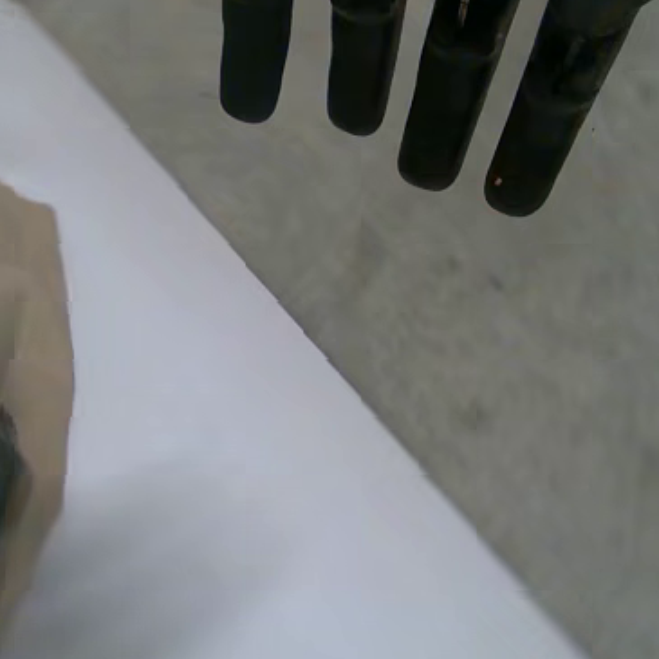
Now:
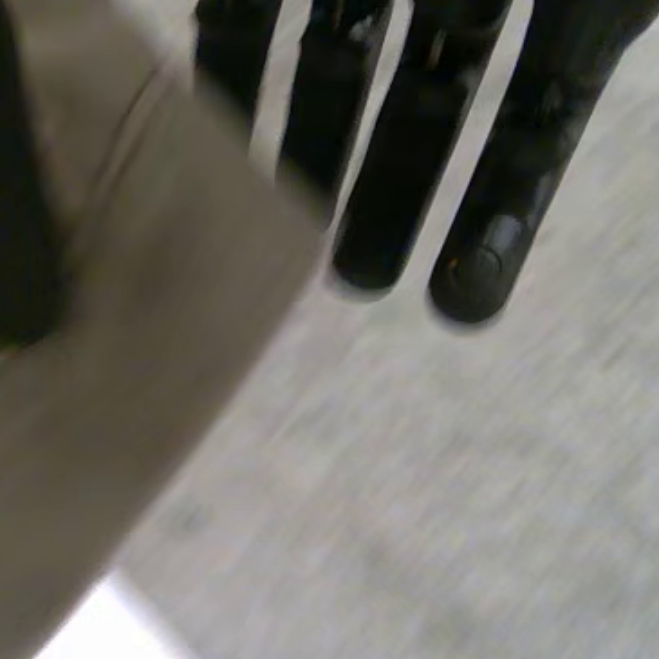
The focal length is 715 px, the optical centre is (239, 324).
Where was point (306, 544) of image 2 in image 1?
[580, 447]
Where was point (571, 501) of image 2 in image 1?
out of view
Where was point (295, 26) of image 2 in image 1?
out of view
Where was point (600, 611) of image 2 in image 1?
out of view
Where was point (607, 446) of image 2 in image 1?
out of view
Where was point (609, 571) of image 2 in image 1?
out of view
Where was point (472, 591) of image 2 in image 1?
out of view
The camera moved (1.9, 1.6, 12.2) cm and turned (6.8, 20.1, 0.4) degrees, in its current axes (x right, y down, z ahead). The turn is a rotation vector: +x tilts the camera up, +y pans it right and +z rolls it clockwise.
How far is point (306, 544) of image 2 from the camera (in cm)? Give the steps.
In image 1: (580, 447)
Lens distortion: small
With the camera's turn undone = (580, 447) rotated by (-6.8, -20.1, -0.4) degrees = (312, 520)
Parallax in y = 520 - 544 = -24 px
Pixels from centre = 520 - 324 = 196 px
Depth = (focal length · move down - pixels from centre · move ahead) / parallax = (715 · 1.6 - 196 · 12.2) / (-24) = (1144 - 2391.2) / (-24) = -1247.2 / (-24) = 52.0 cm
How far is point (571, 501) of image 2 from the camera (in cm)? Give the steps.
In image 1: out of view, so can't triangulate
Depth by eye ≈ 48.6 cm
